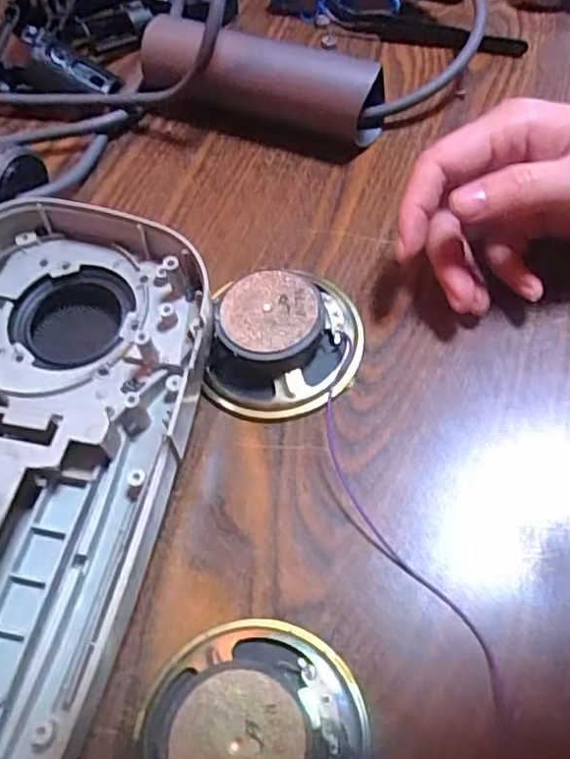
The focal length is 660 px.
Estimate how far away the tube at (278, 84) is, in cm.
34.3
